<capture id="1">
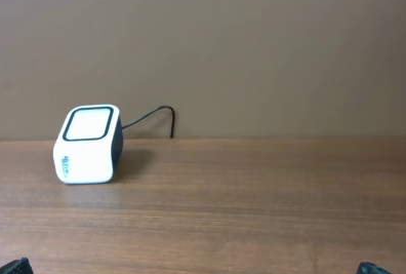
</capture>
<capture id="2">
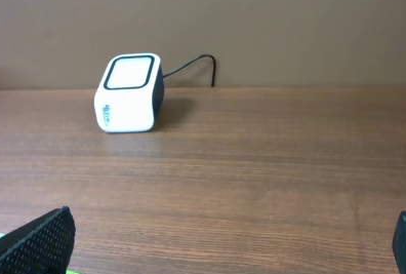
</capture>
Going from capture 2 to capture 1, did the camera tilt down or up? up
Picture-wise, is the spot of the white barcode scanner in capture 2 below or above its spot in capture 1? above
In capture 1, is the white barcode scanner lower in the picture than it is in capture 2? yes
